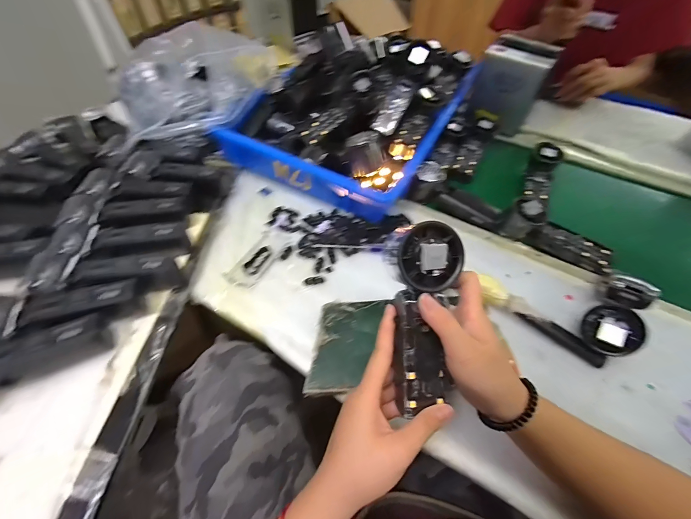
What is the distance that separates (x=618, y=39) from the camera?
0.78 m

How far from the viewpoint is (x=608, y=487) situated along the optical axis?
23.6 centimetres

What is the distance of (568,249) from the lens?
18.76 inches

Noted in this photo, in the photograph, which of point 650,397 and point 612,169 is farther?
point 612,169

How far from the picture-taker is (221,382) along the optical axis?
356 mm

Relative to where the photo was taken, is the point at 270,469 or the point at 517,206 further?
the point at 517,206

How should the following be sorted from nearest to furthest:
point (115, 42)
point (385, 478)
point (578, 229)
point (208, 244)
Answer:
point (385, 478) → point (208, 244) → point (115, 42) → point (578, 229)

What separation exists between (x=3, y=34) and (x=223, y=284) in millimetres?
1263

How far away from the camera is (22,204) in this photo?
45.6cm

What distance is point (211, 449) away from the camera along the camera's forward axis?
0.33 meters

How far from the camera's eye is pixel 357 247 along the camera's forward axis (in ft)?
1.55

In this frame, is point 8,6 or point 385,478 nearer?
point 385,478

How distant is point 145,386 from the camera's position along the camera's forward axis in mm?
337

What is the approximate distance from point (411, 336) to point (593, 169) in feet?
2.40

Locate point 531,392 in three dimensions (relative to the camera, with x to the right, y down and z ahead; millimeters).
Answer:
(152, 109, 250)

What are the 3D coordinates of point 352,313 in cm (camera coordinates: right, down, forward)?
(0.9, 6.8, 38.3)

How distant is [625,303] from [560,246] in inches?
5.57

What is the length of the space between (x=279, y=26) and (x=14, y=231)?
0.91 meters

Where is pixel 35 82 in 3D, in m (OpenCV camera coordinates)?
(-1.048, -0.598, 1.036)

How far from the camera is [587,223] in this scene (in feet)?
2.68

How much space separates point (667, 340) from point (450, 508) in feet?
1.21

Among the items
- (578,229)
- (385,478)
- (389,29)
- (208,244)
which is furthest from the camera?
(389,29)

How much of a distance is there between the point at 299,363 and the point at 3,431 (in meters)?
0.29
